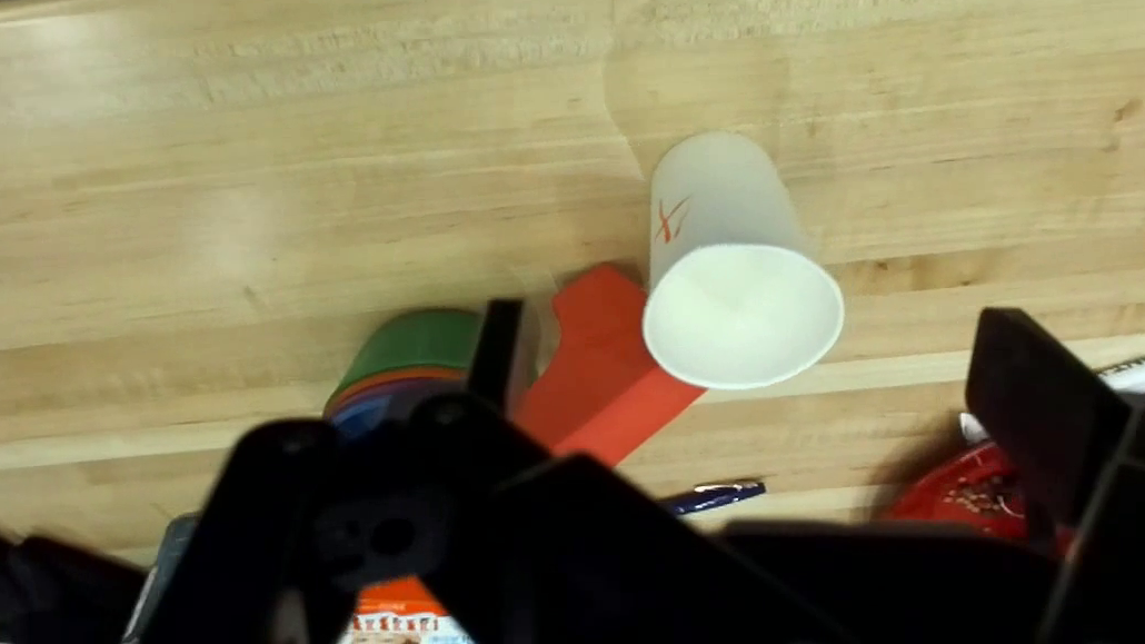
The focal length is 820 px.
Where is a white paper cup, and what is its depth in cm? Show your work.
Pixel: (743, 317)
Edge pixels: (661, 163), (777, 382)
Apparent span = √((777 - 661)² + (382 - 163)²) = 248 px
Actual span ≈ 10.5 cm
Distance from the camera = focal length · actual span / apparent span = 820 · 10.5 / 248 = 34.7 cm
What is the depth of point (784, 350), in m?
0.334
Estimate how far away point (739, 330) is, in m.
0.340
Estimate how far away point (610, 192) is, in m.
0.379
